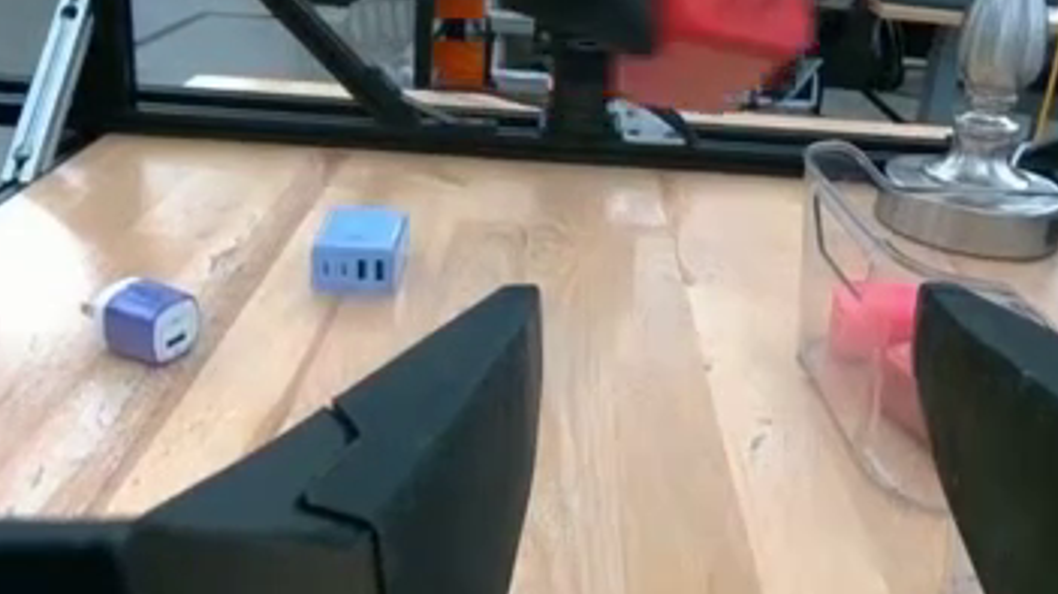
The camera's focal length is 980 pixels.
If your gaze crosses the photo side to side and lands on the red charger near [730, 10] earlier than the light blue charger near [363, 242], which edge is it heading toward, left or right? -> Left
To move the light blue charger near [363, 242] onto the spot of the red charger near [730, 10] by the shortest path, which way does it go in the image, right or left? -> Right
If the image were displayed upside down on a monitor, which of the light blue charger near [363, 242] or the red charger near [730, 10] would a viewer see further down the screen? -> The red charger
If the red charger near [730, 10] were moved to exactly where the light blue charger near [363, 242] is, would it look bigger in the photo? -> No
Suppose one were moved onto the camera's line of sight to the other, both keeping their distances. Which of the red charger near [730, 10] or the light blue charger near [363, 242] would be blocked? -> The light blue charger
